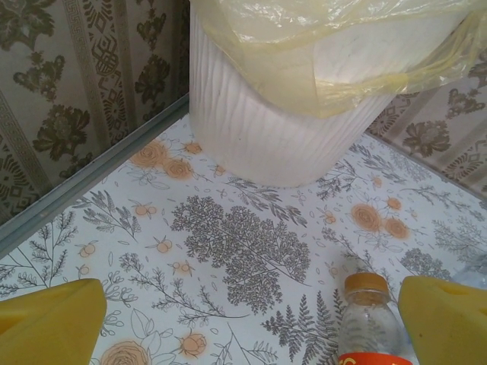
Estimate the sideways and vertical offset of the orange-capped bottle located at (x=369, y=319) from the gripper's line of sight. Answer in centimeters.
10.7 to the right, then 15.1 down
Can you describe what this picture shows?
A white ribbed bin with a yellowish plastic liner stands on a botanical-print surface near patterned walls, with a clear bottle in front and yellow gripper fingers at the edges.
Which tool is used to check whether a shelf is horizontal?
A spirit level
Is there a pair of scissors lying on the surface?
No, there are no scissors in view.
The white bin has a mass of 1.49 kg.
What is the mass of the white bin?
1.49 kg
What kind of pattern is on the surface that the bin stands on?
Flowers and leafy sprigs
